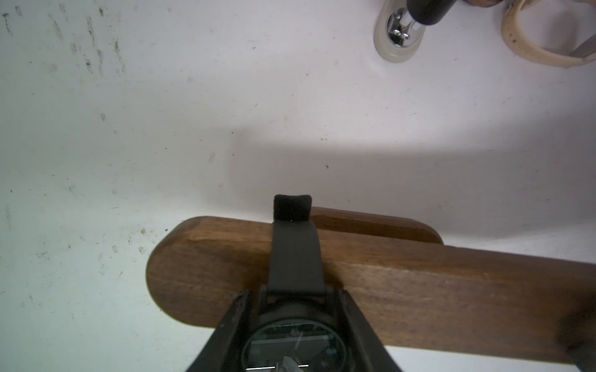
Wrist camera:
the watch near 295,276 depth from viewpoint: 0.076 m
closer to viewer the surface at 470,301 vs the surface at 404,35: the surface at 470,301
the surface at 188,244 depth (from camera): 0.086 m
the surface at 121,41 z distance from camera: 0.168 m
